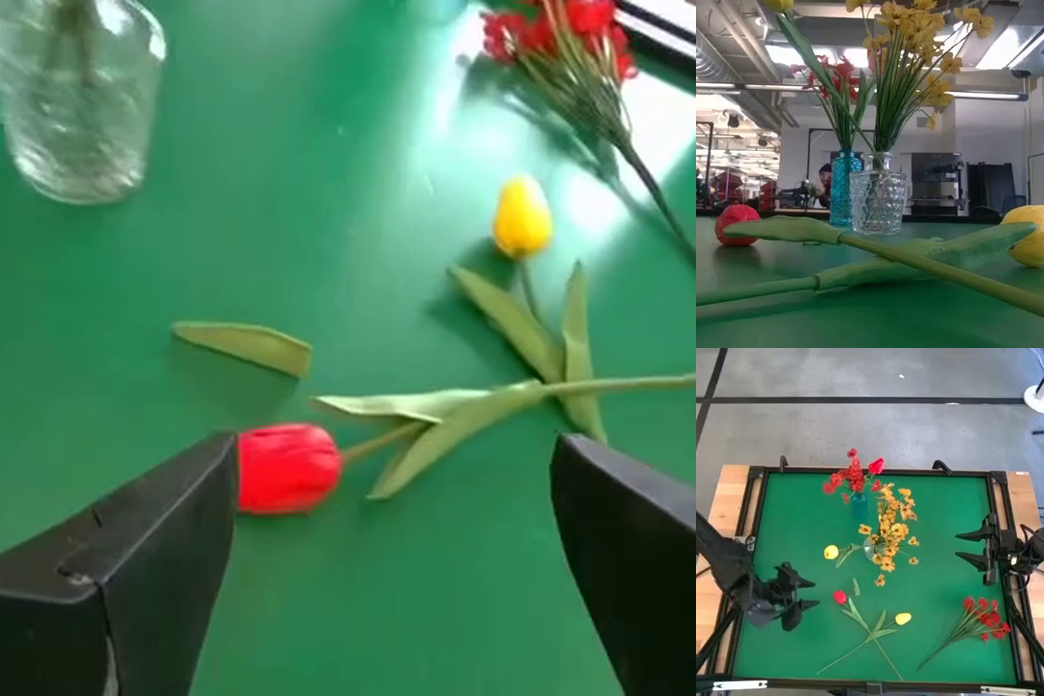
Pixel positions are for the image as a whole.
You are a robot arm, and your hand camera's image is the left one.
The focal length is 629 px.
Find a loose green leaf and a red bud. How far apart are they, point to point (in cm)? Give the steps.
Loose green leaf: at (246, 348), depth ≈ 28.0 cm
Red bud: at (283, 467), depth ≈ 23.5 cm
Offset across the image ≈ 4.8 cm
Depth offset = 28.0 - 23.5 = 4.5 cm
Straight-line distance = √(offset across the image² + depth offset²) = √(4.8² + 4.5²) = 6.6 cm
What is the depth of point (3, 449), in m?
0.234
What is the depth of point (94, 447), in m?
0.244
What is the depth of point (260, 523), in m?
0.246
